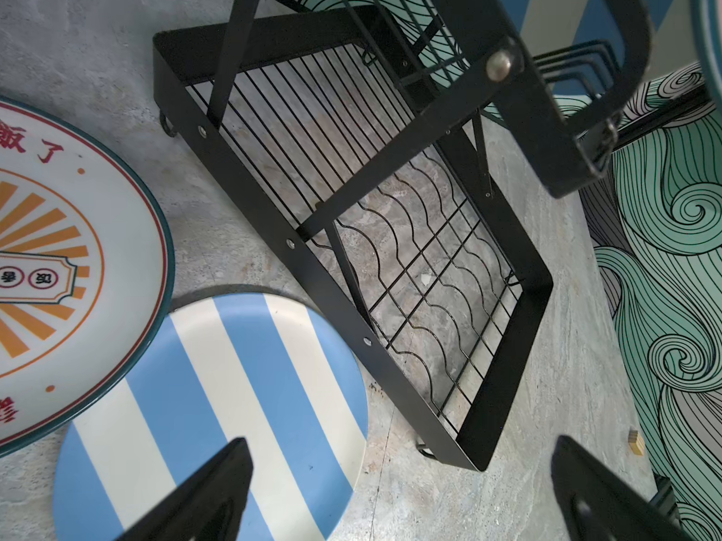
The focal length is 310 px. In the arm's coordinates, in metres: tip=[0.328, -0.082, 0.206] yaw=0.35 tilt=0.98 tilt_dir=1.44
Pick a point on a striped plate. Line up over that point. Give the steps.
Striped plate: pixel (245, 368)
Going straight down, the gripper lands at: (257, 420)
Offset right in the picture ≈ -0.014 m
Offset up in the picture ≈ 0.036 m
Picture right, in the arm's axes = (cos(yaw), sin(yaw)) = (cos(0.35), sin(0.35)) = (0.939, 0.343)
Picture up, in the arm's axes = (-sin(yaw), cos(yaw)) = (-0.343, 0.939)
Move = offset right × picture right + offset up × picture up = -0.014 × (0.939, 0.343) + 0.036 × (-0.343, 0.939) = (-0.025, 0.029) m
New position = tip + move = (0.328, -0.082) + (-0.025, 0.029) = (0.303, -0.053) m
Length of the move = √((-0.025)² + 0.029²) = 0.038 m
Already lined up (within 0.02 m)? 0.038 ≥ 0.02, so no
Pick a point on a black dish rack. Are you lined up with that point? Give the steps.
Black dish rack: pixel (319, 107)
Going straight down, the gripper lands at: (257, 420)
Offset right in the picture ≈ 0.019 m
Offset up in the picture ≈ 0.301 m
Picture right, in the arm's axes = (cos(yaw), sin(yaw)) = (cos(0.35), sin(0.35)) = (0.939, 0.343)
Picture up, in the arm's axes = (-sin(yaw), cos(yaw)) = (-0.343, 0.939)
Move = offset right × picture right + offset up × picture up = 0.019 × (0.939, 0.343) + 0.301 × (-0.343, 0.939) = (-0.085, 0.289) m
New position = tip + move = (0.328, -0.082) + (-0.085, 0.289) = (0.243, 0.207) m
Length of the move = √((-0.085)² + 0.289²) = 0.301 m
Lined up (within 0.02 m)? 0.301 ≥ 0.02, so no
